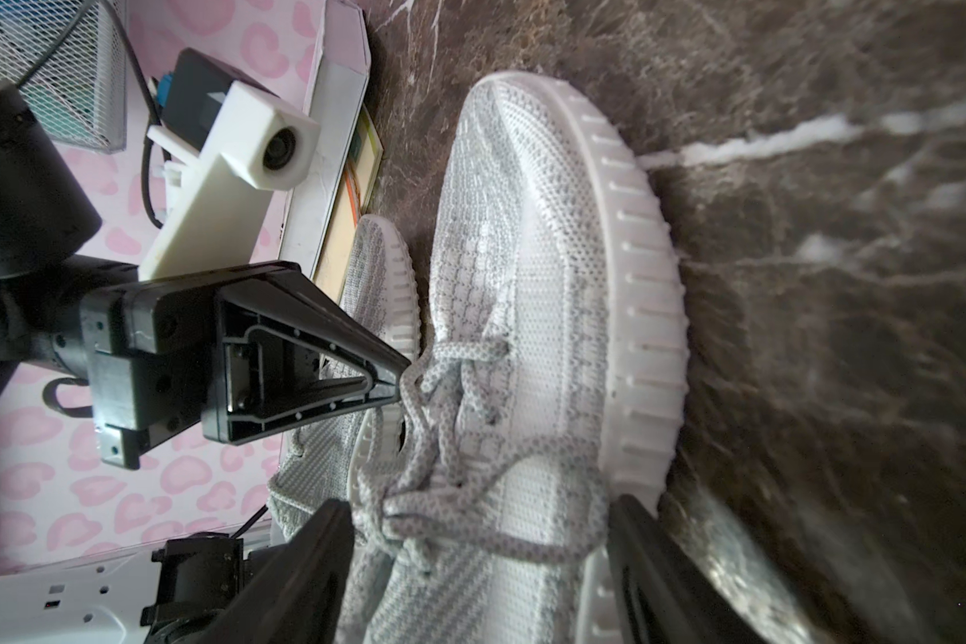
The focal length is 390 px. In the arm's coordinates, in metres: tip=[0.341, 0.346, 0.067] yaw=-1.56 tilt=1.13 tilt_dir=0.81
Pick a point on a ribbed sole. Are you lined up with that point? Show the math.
Ribbed sole: pixel (646, 318)
Spot straight below the gripper: (482, 519)
Offset right in the image: about 0.032 m
Offset up in the image: about 0.047 m
Image right, in the arm's axes = (cos(yaw), sin(yaw)) = (cos(-1.56), sin(-1.56)) = (0.011, -1.000)
Image up, in the arm's axes = (-sin(yaw), cos(yaw)) = (1.000, 0.011)
Move = offset right * image right + offset up * image up = 0.032 * (0.011, -1.000) + 0.047 * (1.000, 0.011) = (0.047, -0.031) m
New position = tip + move = (0.341, 0.346) + (0.047, -0.031) = (0.388, 0.315) m
Length of the move = sqrt(0.047^2 + (-0.031)^2) = 0.056 m
Lined up (within 0.02 m)? 0.056 >= 0.02, so no
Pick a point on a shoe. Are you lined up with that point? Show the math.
Shoe: pixel (543, 390)
Spot straight below the gripper: (482, 519)
Offset right in the image: about 0.010 m
Offset up in the image: about 0.030 m
Image right, in the arm's axes = (cos(yaw), sin(yaw)) = (cos(-1.56), sin(-1.56)) = (0.011, -1.000)
Image up, in the arm's axes = (-sin(yaw), cos(yaw)) = (1.000, 0.011)
Move = offset right * image right + offset up * image up = 0.010 * (0.011, -1.000) + 0.030 * (1.000, 0.011) = (0.030, -0.010) m
New position = tip + move = (0.341, 0.346) + (0.030, -0.010) = (0.371, 0.336) m
Length of the move = sqrt(0.030^2 + (-0.010)^2) = 0.032 m
Lined up (within 0.02 m)? 0.032 >= 0.02, so no
